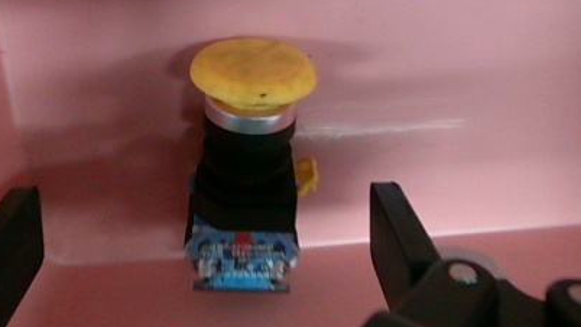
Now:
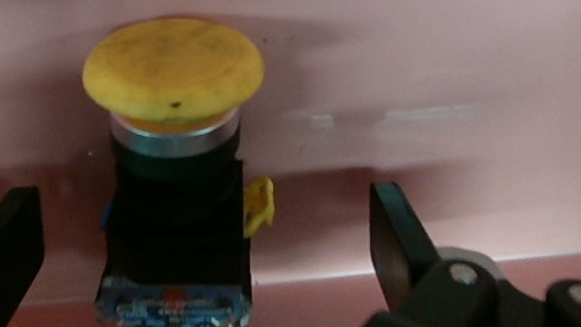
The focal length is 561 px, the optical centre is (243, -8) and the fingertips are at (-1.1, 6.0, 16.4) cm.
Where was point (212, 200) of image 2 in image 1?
[273, 169]
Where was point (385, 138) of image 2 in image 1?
[398, 133]
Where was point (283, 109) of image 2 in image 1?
[325, 107]
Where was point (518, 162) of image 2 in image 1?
[495, 155]
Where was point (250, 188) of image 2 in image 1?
[299, 165]
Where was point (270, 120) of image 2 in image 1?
[316, 114]
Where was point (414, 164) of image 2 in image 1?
[419, 154]
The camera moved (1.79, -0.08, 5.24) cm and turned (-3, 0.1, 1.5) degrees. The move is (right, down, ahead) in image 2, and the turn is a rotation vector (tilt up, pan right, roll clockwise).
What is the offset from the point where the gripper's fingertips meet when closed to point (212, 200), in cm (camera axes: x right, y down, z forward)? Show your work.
Match in image 1: (273, 169)
Lens distortion: small
Without the rotation = (273, 169) rotated by (3, -0.1, -1.5) degrees = (276, 136)
Shift in x = 276 - 212 = 64 px
Pixels from centre = 276 - 243 = 33 px
Depth = (focal length × move right - pixels from centre × move ahead) / shift = (561 × 1.79 - 33 × 5.24) / 64 = (1004.19 - 172.92) / 64 = 831.27 / 64 = 13.0 cm
Right of the camera = (x - centre x) × depth / focal length = (212 - 243) × 13.0 / 561 = -0.7 cm
Down from the camera = (y - centre y) × depth / focal length = (200 - (-8)) × 13.0 / 561 = 4.8 cm
From the fingertips = (right, down, depth) - fingertips = (-0.7, 4.8, 13.0) - (-1.1, 6.0, 16.4) = (0.4, -1.2, -3.4) cm
Would the fingertips close on that exact spot? maybe
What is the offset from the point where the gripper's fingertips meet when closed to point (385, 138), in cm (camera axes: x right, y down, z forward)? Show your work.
Match in image 1: (398, 133)
Lens distortion: small
Without the rotation = (398, 133) rotated by (3, -0.1, -1.5) degrees = (398, 98)
Shift in y = 98 - 138 = -40 px
Pixels from centre = 98 - (-8) = 106 px
Depth = (focal length × move down - pixels from centre × move ahead) / shift = (561 × (-0.08) - 106 × 5.24) / (-40) = (-44.88 - 555.44) / (-40) = -600.32 / (-40) = 15.0 cm
Right of the camera = (x - centre x) × depth / focal length = (385 - 243) × 15.0 / 561 = 3.8 cm
Down from the camera = (y - centre y) × depth / focal length = (138 - (-8)) × 15.0 / 561 = 3.9 cm
From the fingertips = (right, down, depth) - fingertips = (3.8, 3.9, 15.0) - (-1.1, 6.0, 16.4) = (4.9, -2.1, -1.4) cm
Would the fingertips close on that exact spot? no
